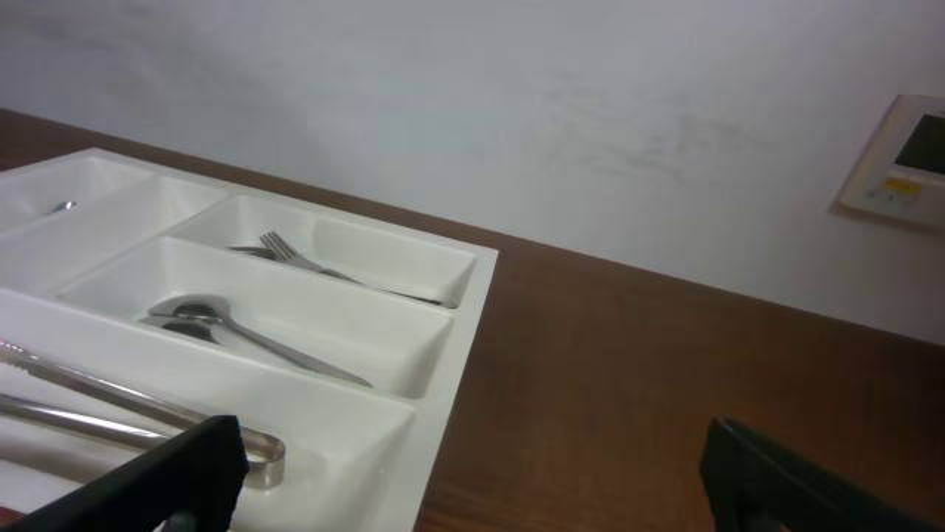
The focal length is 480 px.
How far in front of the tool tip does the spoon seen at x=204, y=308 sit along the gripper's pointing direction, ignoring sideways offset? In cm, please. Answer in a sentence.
For the fingertips to be even with the spoon seen at x=204, y=308, the arm must advance 24.7 cm.
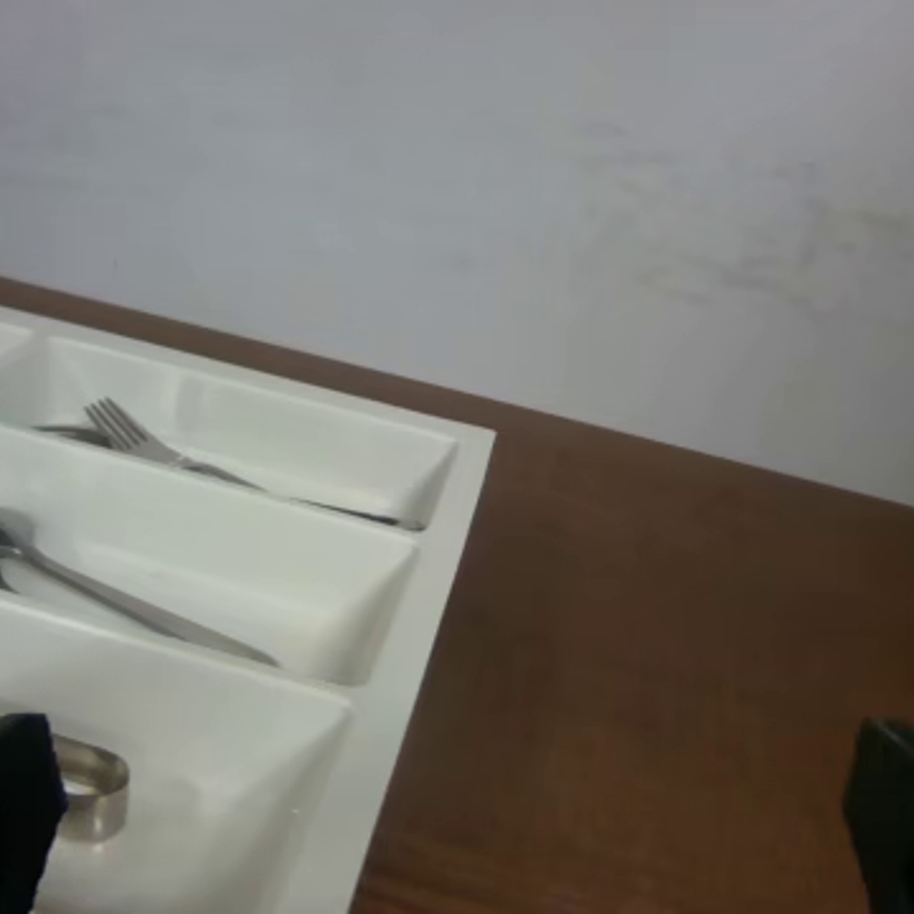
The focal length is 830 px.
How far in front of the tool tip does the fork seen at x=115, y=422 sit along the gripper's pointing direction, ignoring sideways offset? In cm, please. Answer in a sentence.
For the fingertips to be even with the fork seen at x=115, y=422, the arm must advance 36.4 cm.
